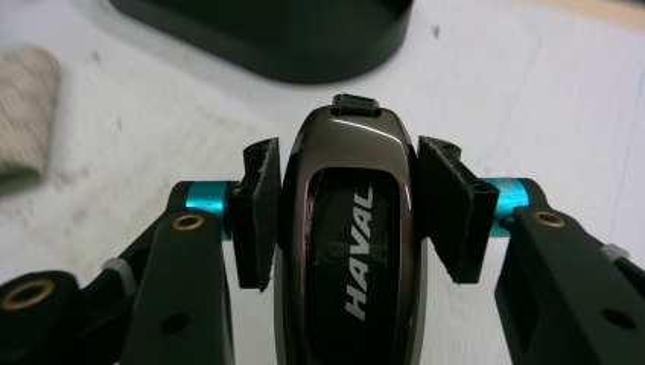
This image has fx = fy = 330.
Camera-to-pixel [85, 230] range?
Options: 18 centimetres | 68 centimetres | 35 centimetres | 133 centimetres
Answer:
18 centimetres
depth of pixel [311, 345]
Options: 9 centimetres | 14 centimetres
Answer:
9 centimetres
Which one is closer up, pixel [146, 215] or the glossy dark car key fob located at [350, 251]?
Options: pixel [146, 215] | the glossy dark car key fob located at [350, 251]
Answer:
the glossy dark car key fob located at [350, 251]
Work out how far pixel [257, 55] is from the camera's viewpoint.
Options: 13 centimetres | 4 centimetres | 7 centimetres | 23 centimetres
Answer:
23 centimetres
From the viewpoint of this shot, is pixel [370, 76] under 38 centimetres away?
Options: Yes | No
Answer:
Yes
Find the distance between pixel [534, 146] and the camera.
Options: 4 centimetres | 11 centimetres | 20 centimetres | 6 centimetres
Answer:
20 centimetres
